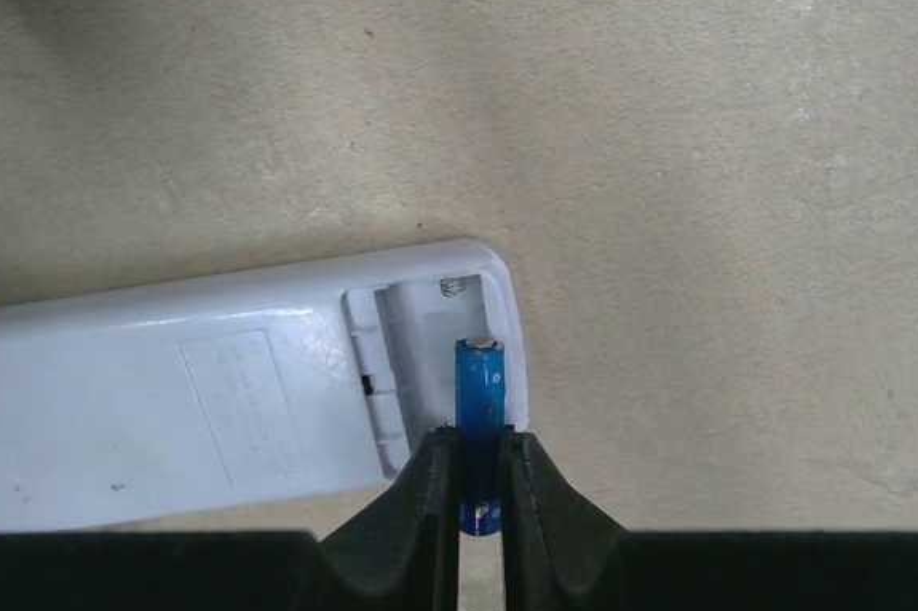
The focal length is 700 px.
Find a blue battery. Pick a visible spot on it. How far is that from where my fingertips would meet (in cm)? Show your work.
Where the fingertips would meet: pixel (483, 419), depth ≈ 14.8 cm
Blue battery: pixel (481, 375), depth ≈ 14.1 cm
Forward = object depth − fingertip depth = 14.1 − 14.8 = -0.7 cm
Right of the fingertips ≈ 0.0 cm
Down from the fingertips ≈ -1.0 cm
Straight-line distance = √(forward² + right² + down²) = √((-0.7)² + 0.0² + (-1.0)²) = 1.2 cm
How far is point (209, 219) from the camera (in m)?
0.148
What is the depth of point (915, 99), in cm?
14.2
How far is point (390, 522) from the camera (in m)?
0.084
